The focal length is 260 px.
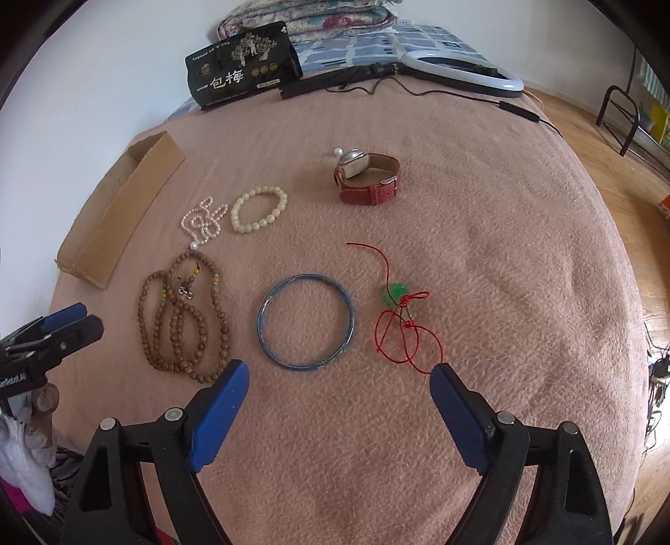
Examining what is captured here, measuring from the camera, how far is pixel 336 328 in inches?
6.89

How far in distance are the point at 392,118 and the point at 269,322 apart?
0.28 meters

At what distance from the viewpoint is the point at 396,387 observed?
0.15 m

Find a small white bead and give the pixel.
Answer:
(337,151)

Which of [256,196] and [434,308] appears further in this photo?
[256,196]

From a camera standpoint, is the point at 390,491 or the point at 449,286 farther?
the point at 449,286

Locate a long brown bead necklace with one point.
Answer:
[184, 315]

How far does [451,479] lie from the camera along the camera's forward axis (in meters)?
0.12

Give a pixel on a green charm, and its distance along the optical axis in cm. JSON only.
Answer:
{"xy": [395, 293], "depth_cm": 17.6}

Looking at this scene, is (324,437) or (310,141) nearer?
(324,437)

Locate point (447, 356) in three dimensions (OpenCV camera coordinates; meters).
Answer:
(0.071, 0.042, 0.152)

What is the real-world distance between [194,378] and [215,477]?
0.08 meters

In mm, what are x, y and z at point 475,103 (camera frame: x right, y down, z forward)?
(208, -283, 269)

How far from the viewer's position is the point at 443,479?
120mm

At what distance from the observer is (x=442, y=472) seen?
0.12 meters

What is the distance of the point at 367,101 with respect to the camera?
0.30 metres

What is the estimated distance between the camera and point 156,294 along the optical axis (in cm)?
22.1

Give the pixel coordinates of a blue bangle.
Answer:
[306, 321]

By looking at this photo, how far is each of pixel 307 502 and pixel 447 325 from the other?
15.4 centimetres

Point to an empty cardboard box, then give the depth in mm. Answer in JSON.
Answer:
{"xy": [122, 214], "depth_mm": 249}

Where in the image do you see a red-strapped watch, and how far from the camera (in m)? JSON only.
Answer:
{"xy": [369, 176], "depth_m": 0.227}

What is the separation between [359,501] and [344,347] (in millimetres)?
107

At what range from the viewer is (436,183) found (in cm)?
21.0
